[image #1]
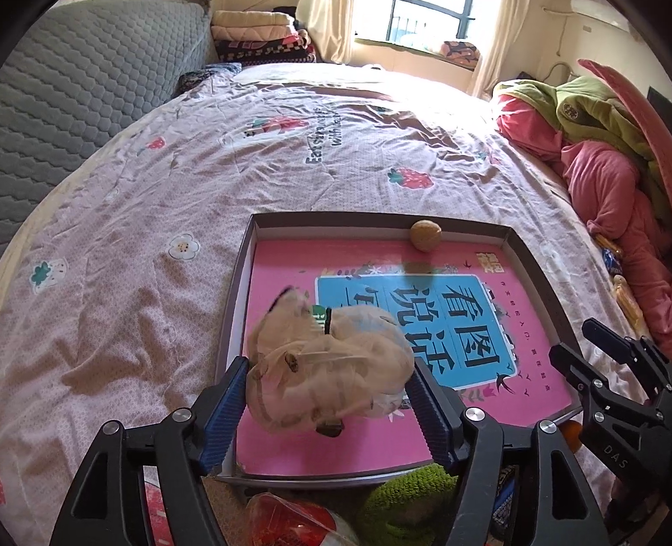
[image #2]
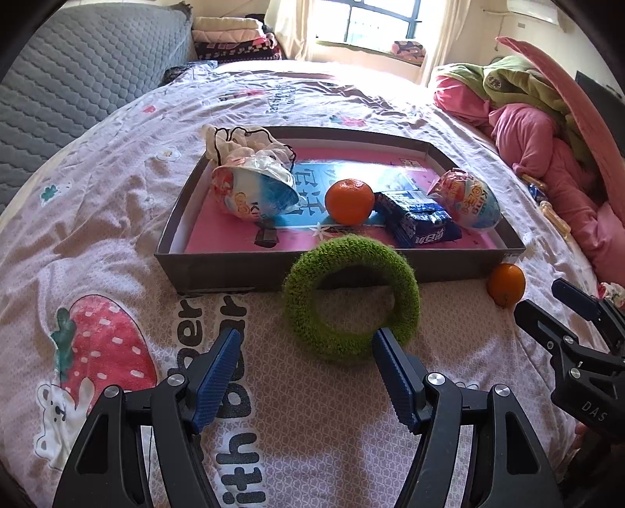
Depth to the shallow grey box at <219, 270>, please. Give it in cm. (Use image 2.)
about 13.8 cm
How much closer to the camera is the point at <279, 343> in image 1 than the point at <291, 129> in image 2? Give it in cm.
17.2 cm
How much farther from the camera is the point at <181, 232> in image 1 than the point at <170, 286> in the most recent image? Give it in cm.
10.2 cm
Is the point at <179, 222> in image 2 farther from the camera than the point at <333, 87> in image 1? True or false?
false
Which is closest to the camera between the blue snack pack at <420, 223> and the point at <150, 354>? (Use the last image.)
the point at <150, 354>
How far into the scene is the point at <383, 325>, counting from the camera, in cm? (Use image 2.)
about 13.2 cm
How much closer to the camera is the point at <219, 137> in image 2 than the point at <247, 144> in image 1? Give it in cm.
20.1 cm
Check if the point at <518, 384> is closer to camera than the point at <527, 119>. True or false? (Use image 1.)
true
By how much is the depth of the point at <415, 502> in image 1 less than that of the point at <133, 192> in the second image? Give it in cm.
11.9 cm
